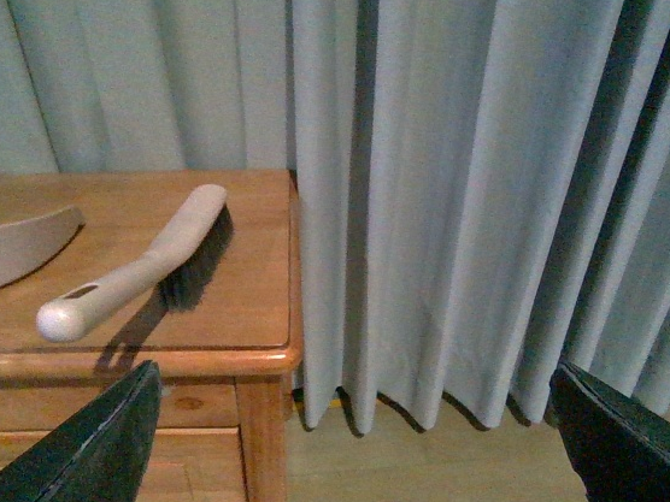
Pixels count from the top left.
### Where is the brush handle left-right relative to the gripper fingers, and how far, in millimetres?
Best guess: 136 millimetres left.

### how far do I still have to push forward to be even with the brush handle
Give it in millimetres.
130 millimetres along the approach axis.

